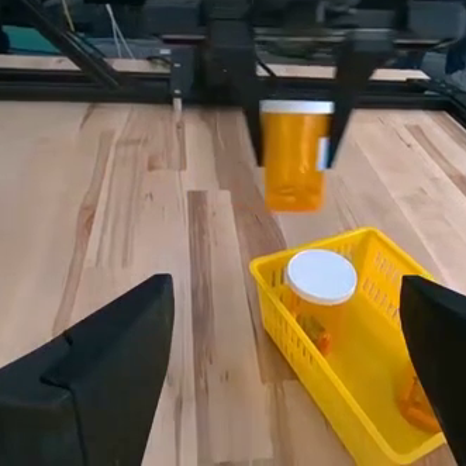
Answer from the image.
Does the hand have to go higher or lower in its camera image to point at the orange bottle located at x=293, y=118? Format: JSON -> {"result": "up"}
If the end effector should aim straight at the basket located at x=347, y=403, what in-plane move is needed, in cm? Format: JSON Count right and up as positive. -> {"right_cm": 4.1, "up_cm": -12.3}
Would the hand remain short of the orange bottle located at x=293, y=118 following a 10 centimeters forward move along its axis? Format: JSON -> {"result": true}
